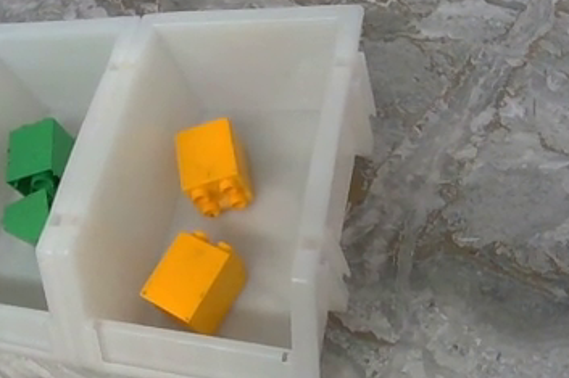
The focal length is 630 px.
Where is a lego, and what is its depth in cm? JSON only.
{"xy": [200, 277], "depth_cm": 30.2}
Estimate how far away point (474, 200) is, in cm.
31.7
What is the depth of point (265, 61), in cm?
32.7
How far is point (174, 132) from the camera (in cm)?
35.2
